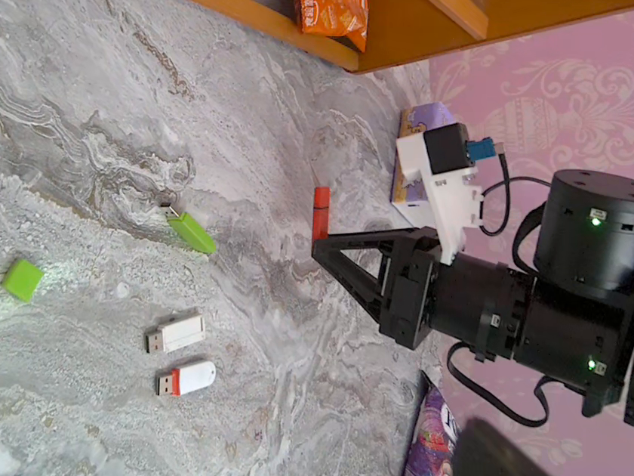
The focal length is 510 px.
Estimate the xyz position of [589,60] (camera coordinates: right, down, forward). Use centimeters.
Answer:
(37.2, -24.0, 77.7)

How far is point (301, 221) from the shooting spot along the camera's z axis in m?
0.52

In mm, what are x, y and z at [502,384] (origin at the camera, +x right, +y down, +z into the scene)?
(251, 186, 834)

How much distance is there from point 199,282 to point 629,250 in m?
0.28

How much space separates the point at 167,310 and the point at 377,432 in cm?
35.3

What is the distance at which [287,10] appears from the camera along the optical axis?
47.9 centimetres

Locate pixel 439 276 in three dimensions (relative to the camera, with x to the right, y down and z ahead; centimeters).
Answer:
(8.1, 2.2, 39.1)

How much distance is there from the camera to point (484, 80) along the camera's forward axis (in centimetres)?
84.6

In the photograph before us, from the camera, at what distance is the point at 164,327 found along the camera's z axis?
0.36 metres

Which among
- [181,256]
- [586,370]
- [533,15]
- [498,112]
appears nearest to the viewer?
[586,370]

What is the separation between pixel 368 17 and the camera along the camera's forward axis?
564 millimetres

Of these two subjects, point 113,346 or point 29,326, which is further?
point 113,346

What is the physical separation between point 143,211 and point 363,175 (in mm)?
335

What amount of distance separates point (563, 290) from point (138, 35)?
0.33 meters

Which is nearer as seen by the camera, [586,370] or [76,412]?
[76,412]

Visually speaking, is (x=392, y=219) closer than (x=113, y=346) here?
No

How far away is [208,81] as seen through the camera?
408 millimetres

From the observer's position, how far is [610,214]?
327 mm

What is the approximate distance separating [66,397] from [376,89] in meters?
0.51

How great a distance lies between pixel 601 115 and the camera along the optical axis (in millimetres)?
770

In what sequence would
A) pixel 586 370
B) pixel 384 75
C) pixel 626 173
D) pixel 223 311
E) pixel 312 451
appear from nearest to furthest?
1. pixel 586 370
2. pixel 223 311
3. pixel 312 451
4. pixel 384 75
5. pixel 626 173

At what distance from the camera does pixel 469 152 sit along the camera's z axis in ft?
1.30

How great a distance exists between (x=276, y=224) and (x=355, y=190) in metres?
0.16
